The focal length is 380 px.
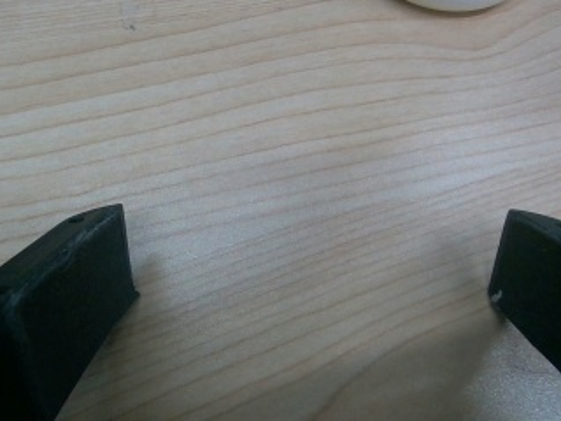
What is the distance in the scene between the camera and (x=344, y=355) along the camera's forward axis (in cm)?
9.3

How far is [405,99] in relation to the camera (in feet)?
0.413

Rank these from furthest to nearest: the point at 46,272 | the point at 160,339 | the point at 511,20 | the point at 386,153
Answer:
the point at 511,20
the point at 386,153
the point at 160,339
the point at 46,272

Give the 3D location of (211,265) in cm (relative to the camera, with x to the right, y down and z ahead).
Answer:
(-1.9, 1.5, 10.2)

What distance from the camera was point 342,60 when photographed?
0.435 feet

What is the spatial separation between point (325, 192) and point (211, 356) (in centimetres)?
5.4

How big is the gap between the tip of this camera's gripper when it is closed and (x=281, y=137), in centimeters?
3.2

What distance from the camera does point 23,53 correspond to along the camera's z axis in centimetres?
13.2

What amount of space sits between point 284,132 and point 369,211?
0.036 meters

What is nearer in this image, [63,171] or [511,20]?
[63,171]

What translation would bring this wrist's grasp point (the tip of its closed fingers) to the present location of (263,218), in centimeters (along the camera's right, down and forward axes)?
(-1.3, -0.5, -0.6)

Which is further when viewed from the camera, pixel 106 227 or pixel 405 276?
pixel 405 276

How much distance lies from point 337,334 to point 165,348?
4.3 cm

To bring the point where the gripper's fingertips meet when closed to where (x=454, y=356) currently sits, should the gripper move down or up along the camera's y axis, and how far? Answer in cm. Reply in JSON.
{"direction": "down", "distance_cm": 2.8}

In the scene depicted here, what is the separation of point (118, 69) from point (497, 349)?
0.465 feet

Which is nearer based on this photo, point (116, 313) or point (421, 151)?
point (116, 313)

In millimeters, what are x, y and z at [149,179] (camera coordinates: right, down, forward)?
(-39, -9, 112)

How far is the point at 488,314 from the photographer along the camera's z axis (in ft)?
0.320

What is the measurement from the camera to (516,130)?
12.1 cm

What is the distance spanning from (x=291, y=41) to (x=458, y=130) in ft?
0.213

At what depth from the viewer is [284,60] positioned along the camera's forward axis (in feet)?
0.433

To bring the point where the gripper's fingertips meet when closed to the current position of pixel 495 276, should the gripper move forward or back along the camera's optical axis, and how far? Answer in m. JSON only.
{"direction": "back", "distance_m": 0.018}

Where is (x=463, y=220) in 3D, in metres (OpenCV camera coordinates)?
(0.052, 0.003, 0.108)

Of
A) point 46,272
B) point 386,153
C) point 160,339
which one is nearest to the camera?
point 46,272

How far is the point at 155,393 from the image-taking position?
8.9 centimetres

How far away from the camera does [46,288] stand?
6.1 cm

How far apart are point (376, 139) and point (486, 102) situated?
4.1cm
